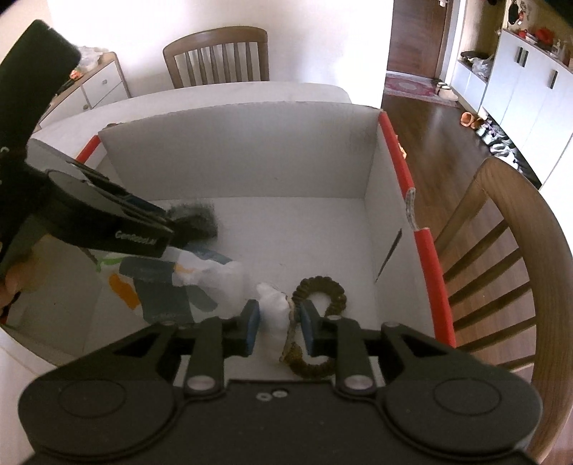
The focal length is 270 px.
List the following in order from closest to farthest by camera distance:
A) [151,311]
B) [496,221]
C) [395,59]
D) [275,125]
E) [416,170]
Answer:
[151,311] → [275,125] → [496,221] → [416,170] → [395,59]

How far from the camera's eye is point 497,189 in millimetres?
301

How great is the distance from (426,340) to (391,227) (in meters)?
0.11

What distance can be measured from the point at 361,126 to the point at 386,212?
7.8 cm

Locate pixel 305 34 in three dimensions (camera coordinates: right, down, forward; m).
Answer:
(0.103, -0.890, 0.870)

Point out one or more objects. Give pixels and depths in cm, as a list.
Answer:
- brown scrunchie (323, 288): 21.3 cm
- white printed bag (172, 283): 16.8 cm

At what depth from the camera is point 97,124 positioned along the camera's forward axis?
0.46 m

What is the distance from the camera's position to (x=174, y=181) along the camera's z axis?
0.27 meters

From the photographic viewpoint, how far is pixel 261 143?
0.750 ft

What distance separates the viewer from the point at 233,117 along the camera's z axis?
8.18 inches

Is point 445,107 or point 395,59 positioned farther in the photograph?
point 395,59

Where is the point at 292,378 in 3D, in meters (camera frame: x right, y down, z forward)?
(0.009, 0.104, 0.186)

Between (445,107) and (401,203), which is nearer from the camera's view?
(401,203)

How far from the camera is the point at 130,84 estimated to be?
1.05 meters

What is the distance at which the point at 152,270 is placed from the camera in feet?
0.55

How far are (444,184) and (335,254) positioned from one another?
1.48 meters

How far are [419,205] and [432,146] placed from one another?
0.63 m

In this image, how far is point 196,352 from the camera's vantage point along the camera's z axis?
7.0 cm
